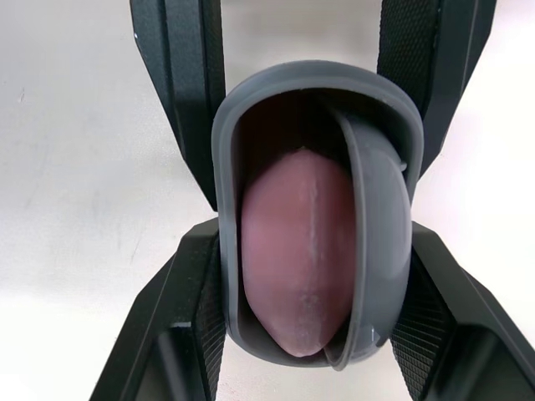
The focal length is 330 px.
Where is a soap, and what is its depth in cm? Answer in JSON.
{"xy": [305, 260], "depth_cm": 5.8}
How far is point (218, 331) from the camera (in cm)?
6.9
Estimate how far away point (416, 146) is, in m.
0.065
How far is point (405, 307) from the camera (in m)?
0.069
